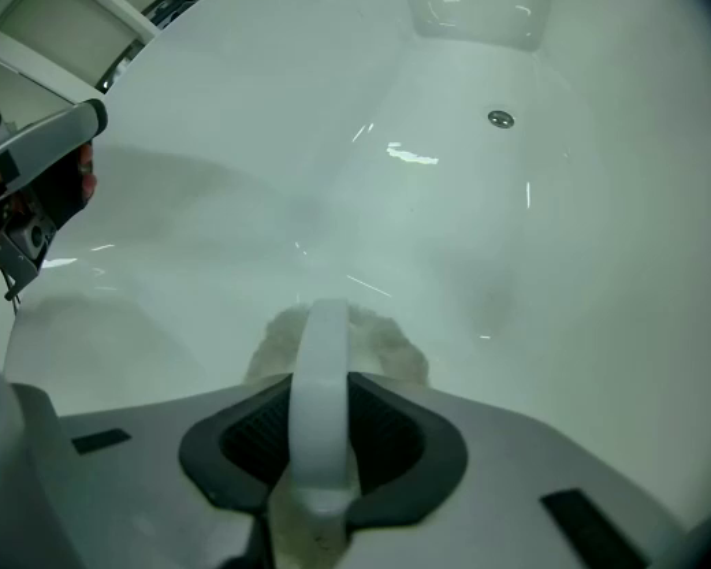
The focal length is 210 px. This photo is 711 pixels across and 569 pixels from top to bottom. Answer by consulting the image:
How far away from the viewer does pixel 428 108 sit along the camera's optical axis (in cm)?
42.9

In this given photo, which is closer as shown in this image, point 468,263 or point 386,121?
point 468,263

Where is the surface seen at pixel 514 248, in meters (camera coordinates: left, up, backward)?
(-0.292, 0.061, -0.332)

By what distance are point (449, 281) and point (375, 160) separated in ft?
1.05

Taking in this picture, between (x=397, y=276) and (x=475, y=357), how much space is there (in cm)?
19.6

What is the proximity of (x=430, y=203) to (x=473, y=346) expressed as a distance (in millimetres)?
280

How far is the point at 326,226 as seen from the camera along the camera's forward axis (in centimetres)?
43.9

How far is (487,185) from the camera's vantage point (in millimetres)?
364

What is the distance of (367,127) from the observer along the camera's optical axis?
455 mm

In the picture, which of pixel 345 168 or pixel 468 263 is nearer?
pixel 468 263

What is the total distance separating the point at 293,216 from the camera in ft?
1.42

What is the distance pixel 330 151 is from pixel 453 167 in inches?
11.30

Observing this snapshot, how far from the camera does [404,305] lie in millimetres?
374

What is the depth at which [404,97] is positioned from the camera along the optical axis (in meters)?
0.45

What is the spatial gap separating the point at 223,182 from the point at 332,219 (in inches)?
10.62

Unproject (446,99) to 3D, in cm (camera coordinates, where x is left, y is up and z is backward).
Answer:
(-25.8, 48.5, -41.9)

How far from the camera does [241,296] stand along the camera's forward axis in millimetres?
383

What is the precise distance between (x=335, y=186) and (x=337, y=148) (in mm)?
105

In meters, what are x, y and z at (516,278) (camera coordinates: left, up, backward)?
(-0.284, 0.007, -0.324)

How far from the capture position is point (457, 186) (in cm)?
38.2
